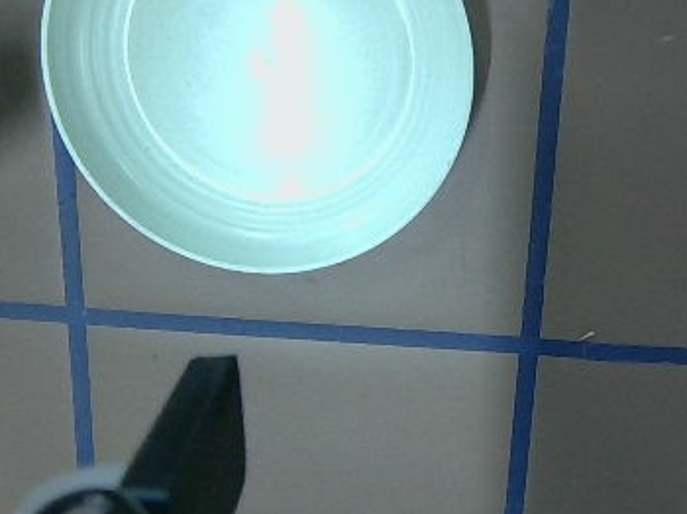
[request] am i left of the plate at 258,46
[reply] No
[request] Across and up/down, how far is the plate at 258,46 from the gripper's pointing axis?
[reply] 10.7cm to the left, then 3.0cm up
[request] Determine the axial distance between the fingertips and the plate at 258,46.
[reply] 28.0cm
